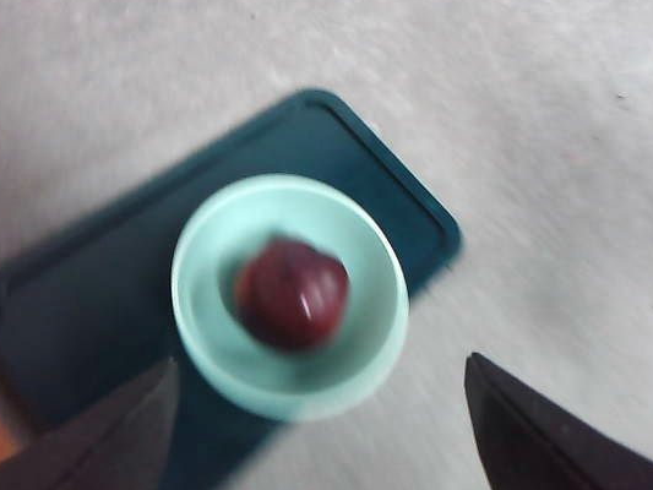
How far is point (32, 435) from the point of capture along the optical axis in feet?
0.906

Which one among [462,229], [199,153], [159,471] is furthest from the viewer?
[462,229]

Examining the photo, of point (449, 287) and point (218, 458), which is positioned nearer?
point (218, 458)

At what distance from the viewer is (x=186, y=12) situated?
413mm

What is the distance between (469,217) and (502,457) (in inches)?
12.44

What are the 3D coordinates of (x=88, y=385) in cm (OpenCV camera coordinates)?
(-12.4, 7.3, 29.2)

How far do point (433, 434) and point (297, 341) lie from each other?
0.107m

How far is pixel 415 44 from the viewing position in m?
0.461

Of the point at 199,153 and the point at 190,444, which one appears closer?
the point at 190,444

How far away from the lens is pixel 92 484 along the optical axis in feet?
0.283

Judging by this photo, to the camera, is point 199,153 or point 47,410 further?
point 199,153

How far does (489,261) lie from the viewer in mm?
393

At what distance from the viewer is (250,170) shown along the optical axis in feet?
1.218

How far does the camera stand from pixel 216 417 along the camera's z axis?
30.4cm

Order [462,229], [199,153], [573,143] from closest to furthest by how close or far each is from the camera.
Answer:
[199,153] → [462,229] → [573,143]

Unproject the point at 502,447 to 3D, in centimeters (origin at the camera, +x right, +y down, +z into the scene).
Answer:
(3.2, 3.7, 10.2)

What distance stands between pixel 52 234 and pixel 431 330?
0.238m

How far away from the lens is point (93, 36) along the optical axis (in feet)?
1.262

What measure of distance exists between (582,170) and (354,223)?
23.9 centimetres

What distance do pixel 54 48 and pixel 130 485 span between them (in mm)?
357

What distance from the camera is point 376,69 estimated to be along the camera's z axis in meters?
0.439

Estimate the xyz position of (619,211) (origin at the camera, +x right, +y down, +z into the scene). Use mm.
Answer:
(232, -27, 444)

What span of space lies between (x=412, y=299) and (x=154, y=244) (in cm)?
16.6
